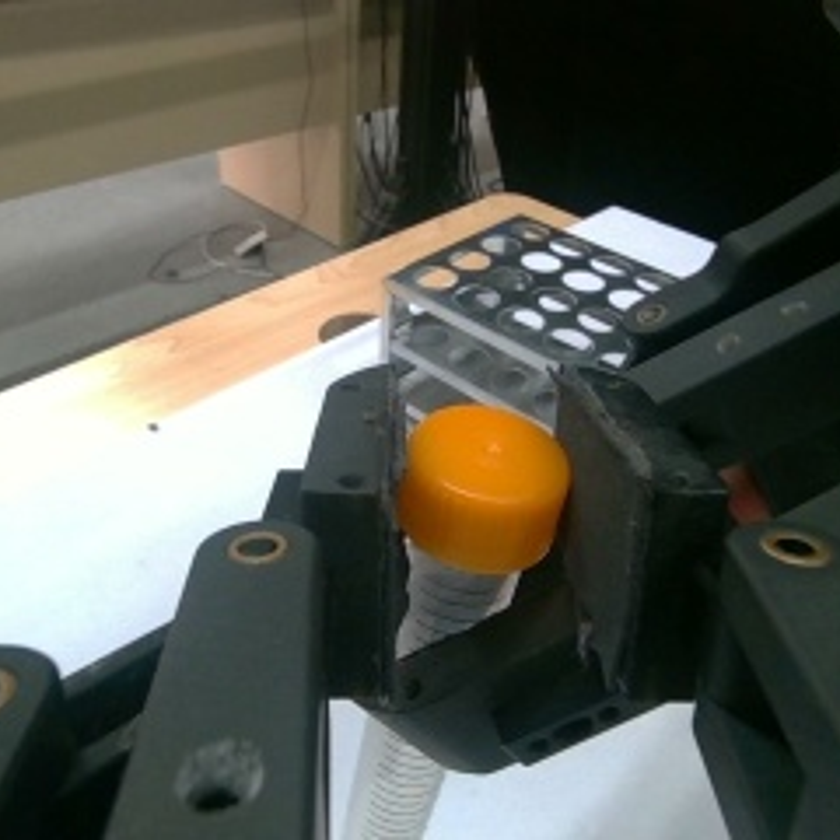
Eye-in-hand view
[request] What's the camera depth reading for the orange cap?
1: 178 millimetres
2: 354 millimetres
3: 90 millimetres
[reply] 3
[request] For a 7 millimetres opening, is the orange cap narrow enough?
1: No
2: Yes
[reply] 1
